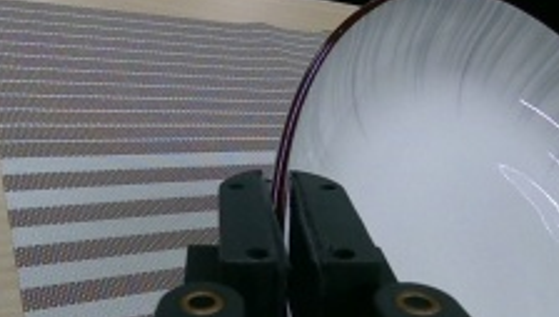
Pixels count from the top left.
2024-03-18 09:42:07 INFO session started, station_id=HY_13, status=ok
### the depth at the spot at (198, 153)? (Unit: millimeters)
340 millimeters

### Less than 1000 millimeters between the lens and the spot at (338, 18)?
yes

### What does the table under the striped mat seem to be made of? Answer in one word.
Wood

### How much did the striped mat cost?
I can't tell the mat's price from this photo.

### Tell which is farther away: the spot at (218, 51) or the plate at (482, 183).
the spot at (218, 51)

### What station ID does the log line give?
The station ID is HY_13.

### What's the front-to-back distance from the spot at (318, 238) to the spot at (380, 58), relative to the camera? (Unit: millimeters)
88 millimeters

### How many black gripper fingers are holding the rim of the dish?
There are two black gripper fingers.

